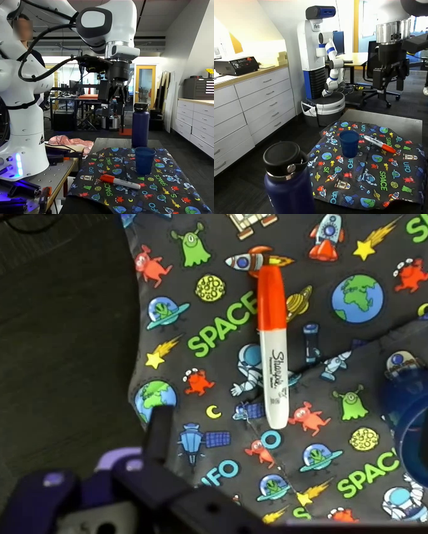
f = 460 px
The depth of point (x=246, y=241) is 36.1 centimetres.
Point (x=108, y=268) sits 37.8 centimetres from the camera.
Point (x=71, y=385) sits 41.2 centimetres from the camera.
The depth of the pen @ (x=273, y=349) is 37.0 centimetres.
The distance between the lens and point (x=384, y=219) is 34.9 centimetres.
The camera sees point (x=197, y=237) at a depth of 36.3 centimetres.
